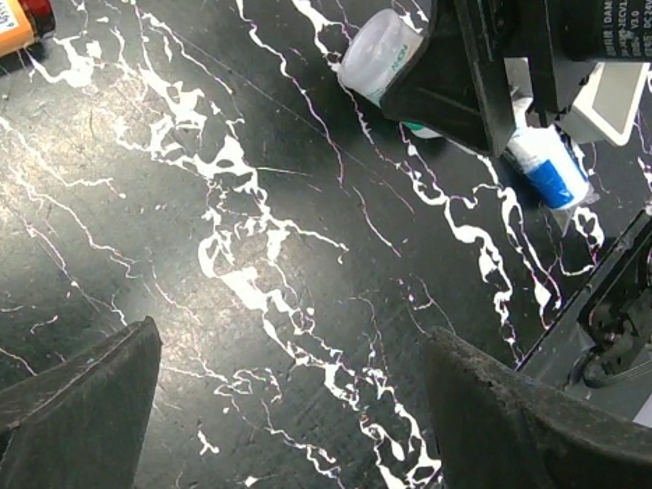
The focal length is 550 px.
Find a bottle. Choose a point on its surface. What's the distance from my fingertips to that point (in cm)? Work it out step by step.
Where the fingertips would meet: at (287, 338), depth ≈ 14.9 cm
Bottle: at (386, 42), depth ≈ 29.4 cm
Ahead = object depth − fingertip depth = 29.4 − 14.9 = 14.5 cm
Right of the fingertips ≈ 5.1 cm
Down from the fingertips ≈ -14.1 cm
Straight-line distance = √(ahead² + right² + down²) = √(14.5² + 5.1² + (-14.1)²) = 20.9 cm
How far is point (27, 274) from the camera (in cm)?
24.5
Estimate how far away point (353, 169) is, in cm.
32.5
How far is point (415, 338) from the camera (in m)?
0.348
